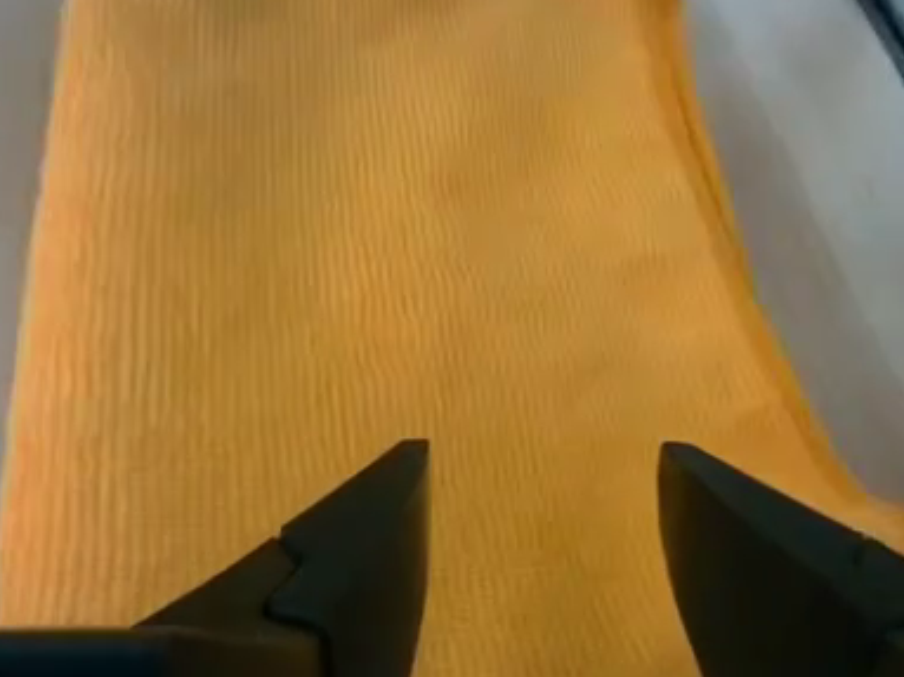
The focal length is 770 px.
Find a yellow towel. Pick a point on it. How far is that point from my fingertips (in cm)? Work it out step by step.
Where the fingertips would meet: pixel (547, 473), depth ≈ 11.0 cm
Yellow towel: pixel (388, 234), depth ≈ 16.3 cm
Forward = object depth − fingertip depth = 16.3 − 11.0 = 5.3 cm
Right of the fingertips ≈ -2.9 cm
Down from the fingertips ≈ -4.1 cm
Total distance = √(forward² + right² + down²) = √(5.3² + (-2.9)² + (-4.1)²) = 7.3 cm
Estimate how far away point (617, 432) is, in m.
0.154
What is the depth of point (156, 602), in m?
0.115
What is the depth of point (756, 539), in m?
0.074
